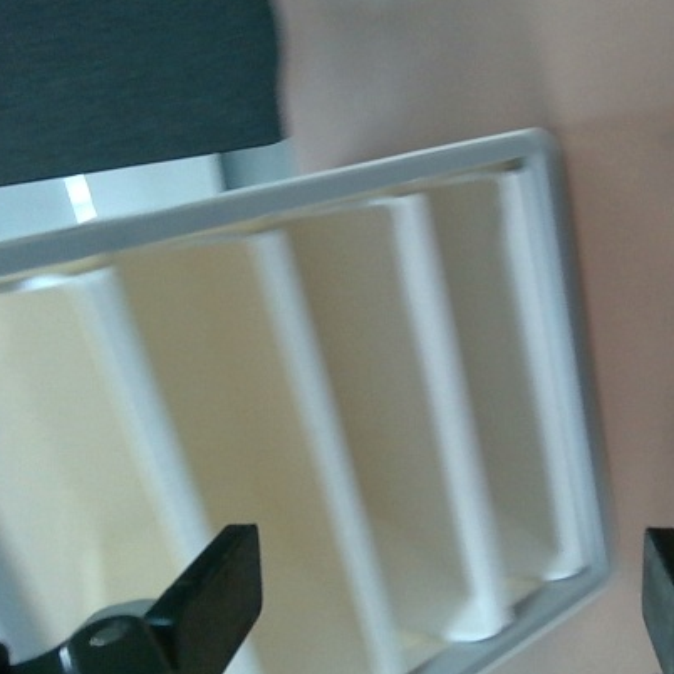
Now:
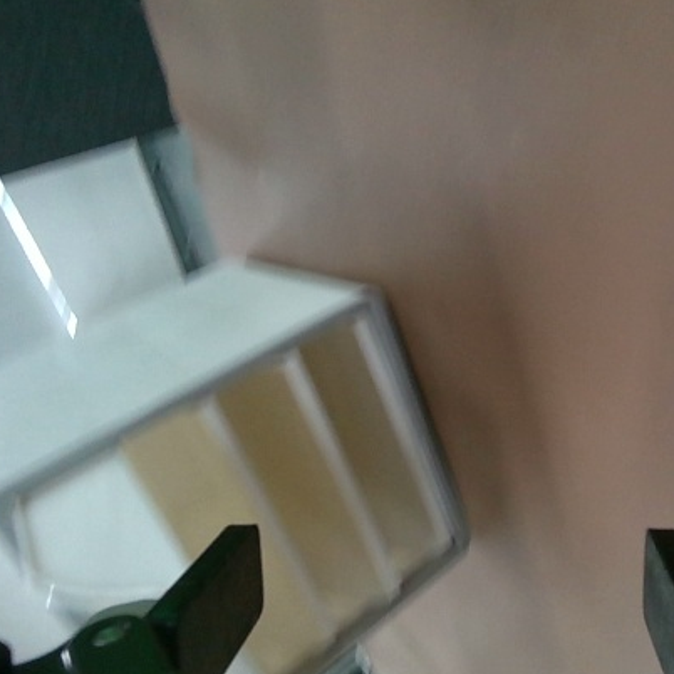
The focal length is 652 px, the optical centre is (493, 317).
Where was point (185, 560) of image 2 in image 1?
[189, 499]
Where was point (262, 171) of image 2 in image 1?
[383, 17]
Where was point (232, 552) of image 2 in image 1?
on the gripper
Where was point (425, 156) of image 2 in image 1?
out of view
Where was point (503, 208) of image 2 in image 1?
out of view
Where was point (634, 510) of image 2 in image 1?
out of view
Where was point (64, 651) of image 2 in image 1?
on the gripper
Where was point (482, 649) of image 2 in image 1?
out of view
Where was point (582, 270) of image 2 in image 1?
out of view
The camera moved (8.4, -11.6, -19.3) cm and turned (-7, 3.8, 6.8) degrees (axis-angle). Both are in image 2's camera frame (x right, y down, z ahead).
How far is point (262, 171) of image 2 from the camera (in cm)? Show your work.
Same point in image 1: (383, 17)
Lens distortion: small
Corrected for the turn = (383, 17) rotated by (7, -3.8, -6.8) degrees = (286, -72)
Parallax in y = -72 - 171 = -243 px
Pixels from centre = -72 - 317 = -389 px
Depth = (focal length · move down - pixels from centre · move ahead) / parallax = (652 · (-11.6) - (-389) · (-19.3)) / (-243) = (-7563.2 - 7507.7) / (-243) = -15070.9 / (-243) = 62.0 cm
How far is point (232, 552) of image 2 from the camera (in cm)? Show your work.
Same point in image 1: it moves with the camera, so can't triangulate
Estimated depth ≈ 13.6 cm
